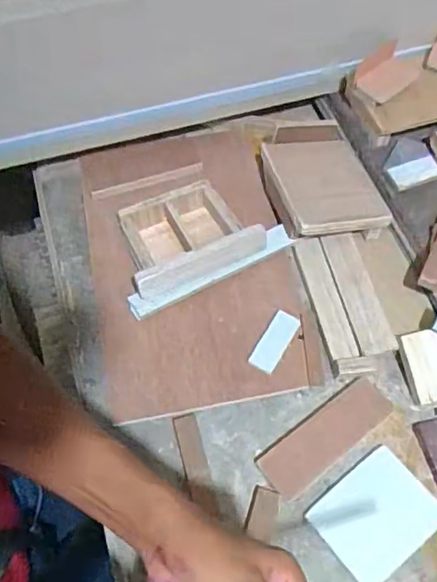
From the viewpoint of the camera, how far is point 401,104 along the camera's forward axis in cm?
72.3

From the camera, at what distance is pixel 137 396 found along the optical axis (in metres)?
0.618

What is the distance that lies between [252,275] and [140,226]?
0.158 m

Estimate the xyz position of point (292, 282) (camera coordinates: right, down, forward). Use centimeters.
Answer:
(9.2, -1.0, 67.9)

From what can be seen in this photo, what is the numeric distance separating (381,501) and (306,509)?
7.9cm

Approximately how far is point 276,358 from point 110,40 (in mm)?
418

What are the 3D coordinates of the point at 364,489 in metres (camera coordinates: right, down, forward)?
(0.154, 0.210, 0.570)

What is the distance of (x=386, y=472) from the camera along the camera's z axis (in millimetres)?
579

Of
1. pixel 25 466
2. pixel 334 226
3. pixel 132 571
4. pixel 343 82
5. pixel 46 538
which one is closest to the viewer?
pixel 25 466

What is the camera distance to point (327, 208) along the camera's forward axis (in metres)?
0.665

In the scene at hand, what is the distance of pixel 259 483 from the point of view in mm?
571

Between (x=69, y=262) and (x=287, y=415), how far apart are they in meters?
0.341

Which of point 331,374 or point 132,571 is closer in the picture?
point 132,571

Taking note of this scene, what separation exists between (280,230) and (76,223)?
0.280 meters

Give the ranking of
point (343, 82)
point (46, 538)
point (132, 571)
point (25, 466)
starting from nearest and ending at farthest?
1. point (25, 466)
2. point (132, 571)
3. point (46, 538)
4. point (343, 82)

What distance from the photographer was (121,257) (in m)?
0.726

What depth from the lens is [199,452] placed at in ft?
1.941

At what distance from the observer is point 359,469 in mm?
581

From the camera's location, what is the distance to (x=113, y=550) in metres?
0.549

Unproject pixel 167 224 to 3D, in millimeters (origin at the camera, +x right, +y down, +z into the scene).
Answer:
(-67, -87, 714)

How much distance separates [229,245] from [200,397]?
0.602ft

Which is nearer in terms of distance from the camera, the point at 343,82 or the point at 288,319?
the point at 288,319

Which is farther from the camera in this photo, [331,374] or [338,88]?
[338,88]
